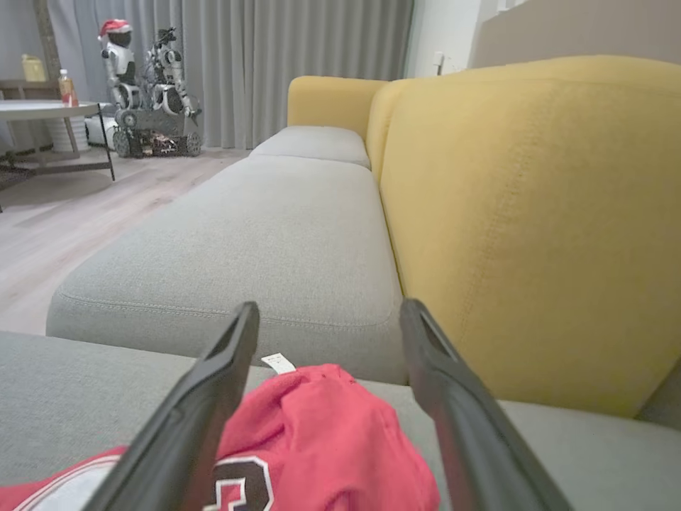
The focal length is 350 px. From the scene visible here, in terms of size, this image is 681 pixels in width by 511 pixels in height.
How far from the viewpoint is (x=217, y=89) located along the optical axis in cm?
334.5

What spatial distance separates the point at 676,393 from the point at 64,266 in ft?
5.309

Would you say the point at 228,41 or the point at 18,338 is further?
the point at 228,41

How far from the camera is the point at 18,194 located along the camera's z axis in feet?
6.079

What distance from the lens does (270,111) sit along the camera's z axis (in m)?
3.423

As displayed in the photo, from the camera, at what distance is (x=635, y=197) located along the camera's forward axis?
13.19 inches

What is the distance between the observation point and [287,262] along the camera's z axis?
1.885 ft

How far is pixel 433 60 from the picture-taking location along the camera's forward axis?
2.115m

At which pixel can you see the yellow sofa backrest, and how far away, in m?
[565, 213], 0.348 m

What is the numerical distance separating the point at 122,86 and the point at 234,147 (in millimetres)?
1052

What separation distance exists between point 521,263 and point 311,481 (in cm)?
30.0

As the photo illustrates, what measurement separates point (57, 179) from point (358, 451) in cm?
270.1

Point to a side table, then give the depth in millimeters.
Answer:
(5,110), 1486 millimeters

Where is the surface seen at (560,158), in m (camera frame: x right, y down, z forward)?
(0.204, -0.089, 0.337)

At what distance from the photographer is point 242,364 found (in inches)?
3.52

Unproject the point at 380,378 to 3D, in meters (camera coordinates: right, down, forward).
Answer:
(0.057, 0.177, 0.493)

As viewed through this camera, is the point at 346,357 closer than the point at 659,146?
No

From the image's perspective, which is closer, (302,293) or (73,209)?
(302,293)

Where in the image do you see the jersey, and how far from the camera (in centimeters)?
(325, 419), 25.7 centimeters

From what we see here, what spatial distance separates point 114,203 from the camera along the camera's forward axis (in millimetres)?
1823
